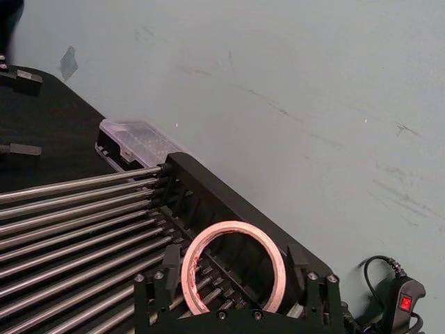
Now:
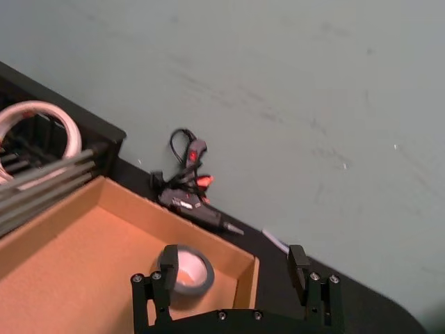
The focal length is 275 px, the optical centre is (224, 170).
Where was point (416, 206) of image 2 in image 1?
out of view
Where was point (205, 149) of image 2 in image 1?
[422, 295]
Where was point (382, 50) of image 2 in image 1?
out of view
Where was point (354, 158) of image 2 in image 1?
out of view
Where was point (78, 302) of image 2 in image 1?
out of view
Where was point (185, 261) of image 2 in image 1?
out of view
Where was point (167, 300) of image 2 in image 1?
on the gripper
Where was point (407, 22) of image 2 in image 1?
out of view
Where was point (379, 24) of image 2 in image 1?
out of view
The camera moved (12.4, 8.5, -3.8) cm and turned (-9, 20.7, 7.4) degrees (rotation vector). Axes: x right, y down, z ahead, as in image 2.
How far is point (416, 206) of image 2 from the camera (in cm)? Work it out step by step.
In image 1: out of view, so can't triangulate
Estimated depth ≈ 36.4 cm
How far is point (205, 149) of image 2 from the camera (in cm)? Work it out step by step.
In image 1: (422, 295)
Lens distortion: small
Corrected for the turn = (422, 295) rotated by (9, -20.7, -7.4) degrees = (301, 215)
Parallax in x = 301 - 205 = 96 px
Pixels from centre = 301 - 224 = 77 px
Depth = (focal length · move right - pixels from centre · move ahead) / parallax = (275 · 12.4 - 77 · (-3.8)) / 96 = (3410 - (-292.6)) / 96 = 3702.6 / 96 = 38.6 cm
